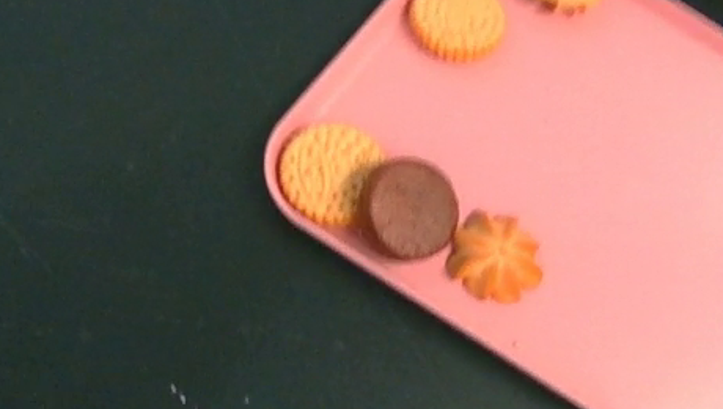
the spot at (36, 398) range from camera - 11 inches
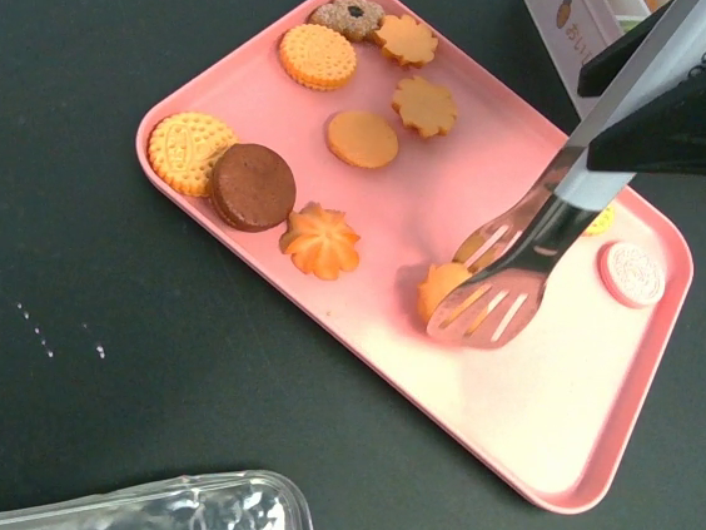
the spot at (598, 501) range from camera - 11 inches
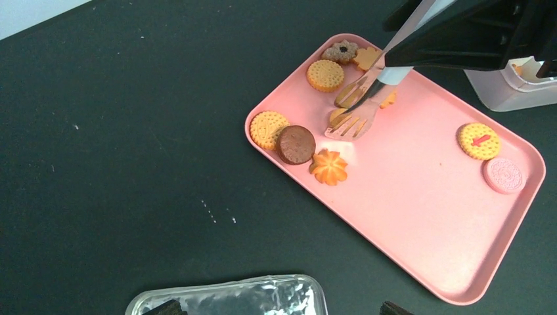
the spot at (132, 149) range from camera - 13 inches
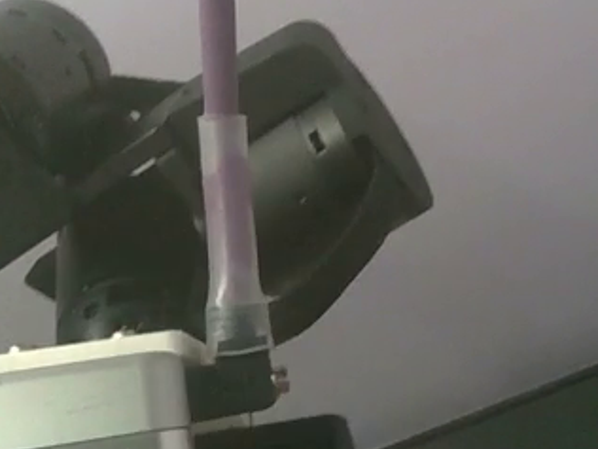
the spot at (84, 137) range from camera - 10 inches
